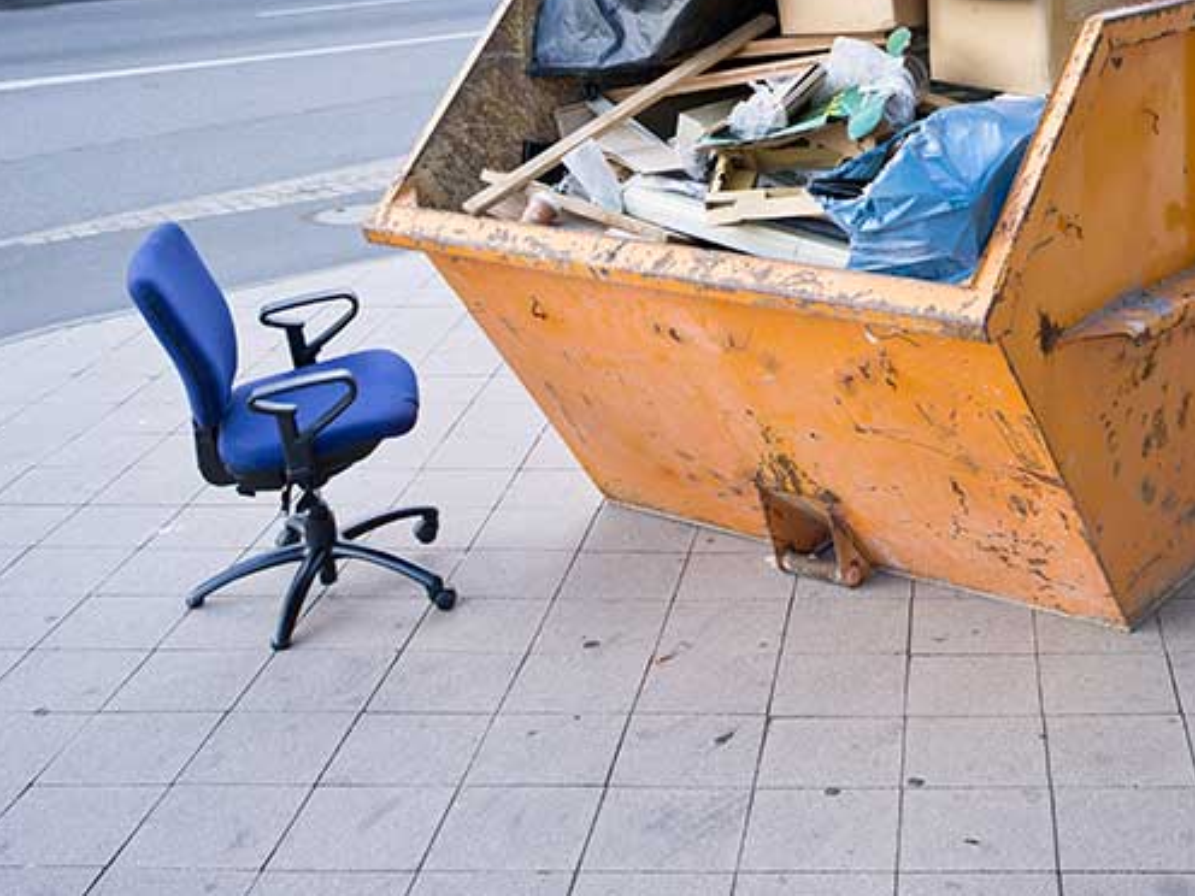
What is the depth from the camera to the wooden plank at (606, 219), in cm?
534.0
